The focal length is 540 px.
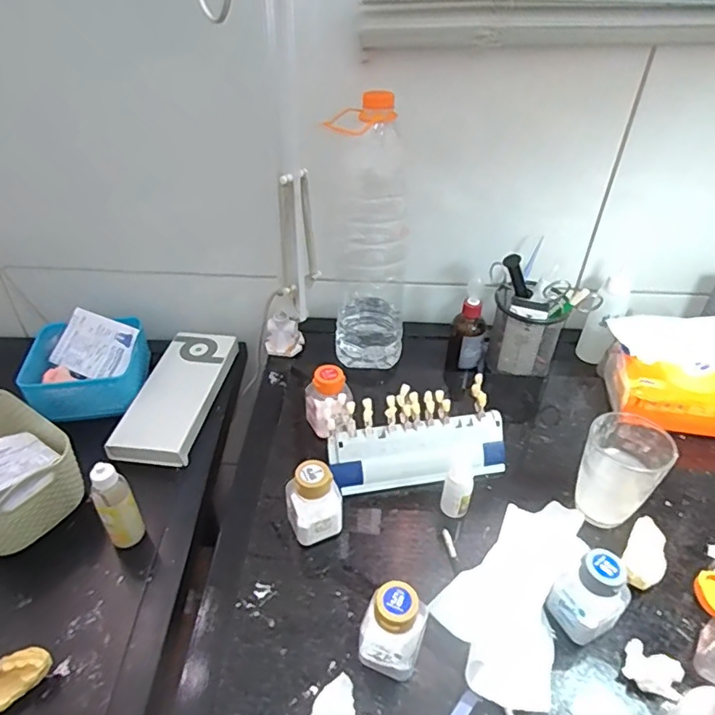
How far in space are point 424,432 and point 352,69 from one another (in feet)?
1.225

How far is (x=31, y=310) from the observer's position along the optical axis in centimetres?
79.7

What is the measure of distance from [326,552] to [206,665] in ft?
0.406

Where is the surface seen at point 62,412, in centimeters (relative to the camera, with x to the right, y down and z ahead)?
(-36.6, 6.8, 66.6)

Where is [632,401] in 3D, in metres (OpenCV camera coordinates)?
(0.290, 0.046, 0.566)

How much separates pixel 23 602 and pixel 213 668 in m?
0.228

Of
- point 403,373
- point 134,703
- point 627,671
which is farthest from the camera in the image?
point 403,373

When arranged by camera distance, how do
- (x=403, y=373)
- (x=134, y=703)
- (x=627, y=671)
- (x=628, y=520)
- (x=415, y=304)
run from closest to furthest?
(x=627, y=671) < (x=134, y=703) < (x=628, y=520) < (x=403, y=373) < (x=415, y=304)

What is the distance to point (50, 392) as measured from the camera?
643 mm

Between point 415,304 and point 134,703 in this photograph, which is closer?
point 134,703

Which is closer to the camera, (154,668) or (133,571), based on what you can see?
(154,668)

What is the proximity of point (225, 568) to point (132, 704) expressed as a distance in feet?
0.399

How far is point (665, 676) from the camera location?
0.380 m

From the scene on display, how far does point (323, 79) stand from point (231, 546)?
0.449 metres

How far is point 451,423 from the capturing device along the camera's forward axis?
1.739 ft

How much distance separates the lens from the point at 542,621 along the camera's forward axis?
0.413 metres

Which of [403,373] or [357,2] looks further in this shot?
[403,373]

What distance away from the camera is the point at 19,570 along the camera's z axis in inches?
20.62

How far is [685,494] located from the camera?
521 millimetres

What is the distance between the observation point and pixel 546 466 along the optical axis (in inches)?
21.49

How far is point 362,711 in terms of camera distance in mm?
368

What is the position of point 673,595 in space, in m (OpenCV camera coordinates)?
(0.258, 0.195, 0.440)

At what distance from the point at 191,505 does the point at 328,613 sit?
0.746ft
